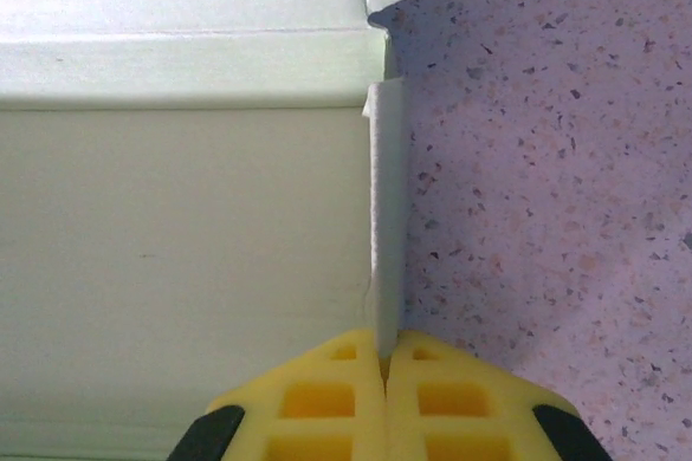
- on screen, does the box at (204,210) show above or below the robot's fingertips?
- In the camera image, the box at (204,210) is above the robot's fingertips.
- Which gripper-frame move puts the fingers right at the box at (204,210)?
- 50 millimetres left, 9 millimetres up and 43 millimetres forward from the fingertips.
